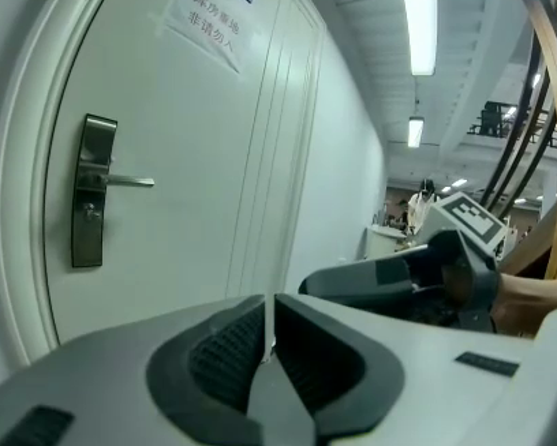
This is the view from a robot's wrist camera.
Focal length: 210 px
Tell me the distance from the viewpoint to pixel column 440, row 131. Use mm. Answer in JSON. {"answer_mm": 2681}
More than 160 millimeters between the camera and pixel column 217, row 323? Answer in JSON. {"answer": false}
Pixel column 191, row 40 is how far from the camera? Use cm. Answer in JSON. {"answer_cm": 39.2}
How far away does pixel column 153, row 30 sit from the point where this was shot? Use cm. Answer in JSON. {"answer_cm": 31.0}
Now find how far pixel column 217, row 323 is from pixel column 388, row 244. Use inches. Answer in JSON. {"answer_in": 115.7}
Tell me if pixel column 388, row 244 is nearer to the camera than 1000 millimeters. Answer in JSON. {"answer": false}
